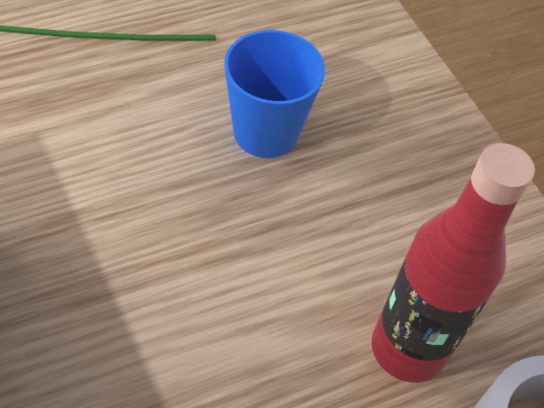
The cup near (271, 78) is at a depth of 29.2 inches.
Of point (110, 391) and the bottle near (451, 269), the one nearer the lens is the bottle near (451, 269).
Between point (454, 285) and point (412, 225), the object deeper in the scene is point (412, 225).
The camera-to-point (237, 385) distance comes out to 24.2 inches.
